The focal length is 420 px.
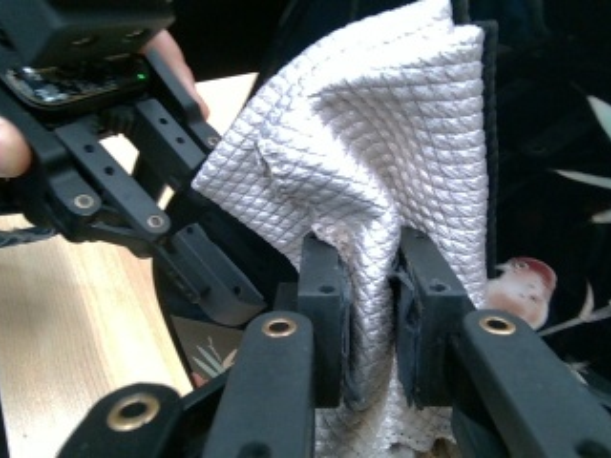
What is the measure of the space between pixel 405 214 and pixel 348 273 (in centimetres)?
1.9

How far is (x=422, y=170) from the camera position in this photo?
83 millimetres

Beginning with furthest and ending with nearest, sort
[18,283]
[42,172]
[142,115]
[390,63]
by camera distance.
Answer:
[18,283] → [142,115] → [42,172] → [390,63]

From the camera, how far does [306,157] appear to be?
8.1cm

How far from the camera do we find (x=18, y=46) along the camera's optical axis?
5.25 inches

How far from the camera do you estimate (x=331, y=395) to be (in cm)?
7.6

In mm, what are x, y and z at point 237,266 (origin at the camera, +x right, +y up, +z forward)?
(-24, -14, 153)

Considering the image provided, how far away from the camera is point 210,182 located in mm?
92

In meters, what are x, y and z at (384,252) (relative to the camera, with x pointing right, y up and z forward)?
(0.017, -0.005, 0.088)

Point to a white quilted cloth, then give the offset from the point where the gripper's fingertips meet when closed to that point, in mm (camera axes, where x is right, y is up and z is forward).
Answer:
[375, 144], offset (-1, 24, -29)

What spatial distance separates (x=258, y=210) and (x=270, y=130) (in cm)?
2.0

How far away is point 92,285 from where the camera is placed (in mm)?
293

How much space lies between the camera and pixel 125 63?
16.1 cm

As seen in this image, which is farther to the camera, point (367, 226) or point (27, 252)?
point (27, 252)

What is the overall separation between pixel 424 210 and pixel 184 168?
10.6cm

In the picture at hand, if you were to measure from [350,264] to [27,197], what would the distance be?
4.90 inches

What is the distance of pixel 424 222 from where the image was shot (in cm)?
9.1

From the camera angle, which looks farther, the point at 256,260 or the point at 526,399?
the point at 256,260
